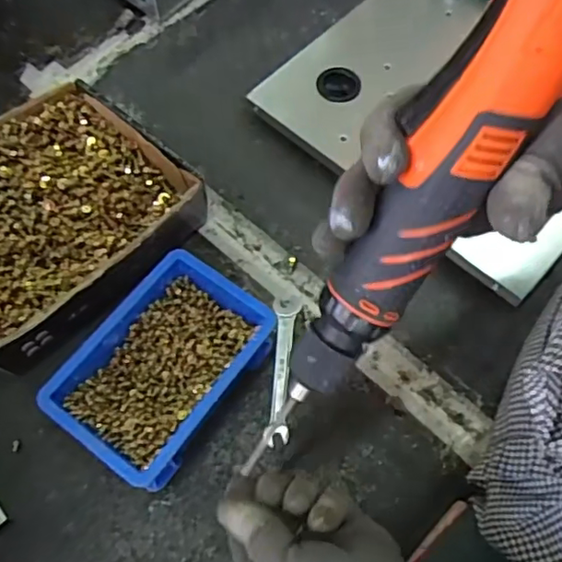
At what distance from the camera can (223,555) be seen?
0.401 m

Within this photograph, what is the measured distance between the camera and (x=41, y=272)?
0.475 m

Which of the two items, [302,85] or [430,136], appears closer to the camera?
[430,136]

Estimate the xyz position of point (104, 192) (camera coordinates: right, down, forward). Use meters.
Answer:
(-0.149, -0.075, 0.501)

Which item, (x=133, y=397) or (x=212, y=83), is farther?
(x=212, y=83)

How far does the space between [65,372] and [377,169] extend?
270mm

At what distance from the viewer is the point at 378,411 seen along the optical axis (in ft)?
1.462

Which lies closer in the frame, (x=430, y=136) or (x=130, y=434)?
(x=430, y=136)

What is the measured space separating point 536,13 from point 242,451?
0.332 m

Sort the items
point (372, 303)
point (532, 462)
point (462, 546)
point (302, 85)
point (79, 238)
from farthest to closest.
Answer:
point (302, 85) > point (79, 238) > point (462, 546) > point (532, 462) > point (372, 303)

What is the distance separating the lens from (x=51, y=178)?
50.6 centimetres

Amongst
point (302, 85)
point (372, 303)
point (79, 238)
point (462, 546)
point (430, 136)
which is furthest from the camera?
point (302, 85)

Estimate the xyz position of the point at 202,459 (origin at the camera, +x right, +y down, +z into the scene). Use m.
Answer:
(-0.057, 0.130, 0.431)

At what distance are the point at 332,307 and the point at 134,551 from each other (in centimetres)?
24.2

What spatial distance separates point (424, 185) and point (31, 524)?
1.160 feet

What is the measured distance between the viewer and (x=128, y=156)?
1.688ft

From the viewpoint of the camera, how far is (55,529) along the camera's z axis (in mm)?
412

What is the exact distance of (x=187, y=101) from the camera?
0.584 m

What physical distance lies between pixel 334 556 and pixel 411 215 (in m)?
0.200

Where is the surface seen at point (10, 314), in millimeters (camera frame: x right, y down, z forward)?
(-200, 25, 438)

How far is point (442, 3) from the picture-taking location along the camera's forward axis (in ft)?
2.069

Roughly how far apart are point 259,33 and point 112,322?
37.0 cm

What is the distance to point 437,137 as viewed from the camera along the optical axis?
247mm
